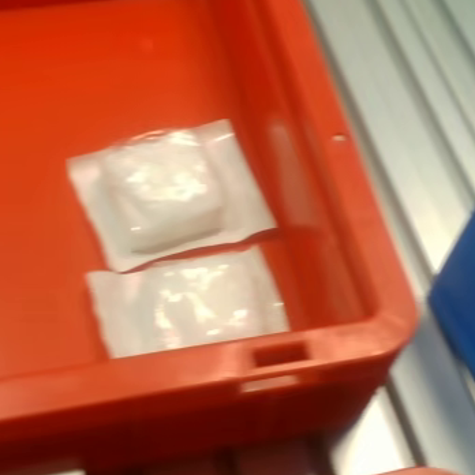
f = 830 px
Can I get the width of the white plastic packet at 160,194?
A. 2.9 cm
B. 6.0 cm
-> B
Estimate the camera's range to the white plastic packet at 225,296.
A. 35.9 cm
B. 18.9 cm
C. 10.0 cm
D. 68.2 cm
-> A
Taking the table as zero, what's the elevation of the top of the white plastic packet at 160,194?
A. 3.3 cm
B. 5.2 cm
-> A
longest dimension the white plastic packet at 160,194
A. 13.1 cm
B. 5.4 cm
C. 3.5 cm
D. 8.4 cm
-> D
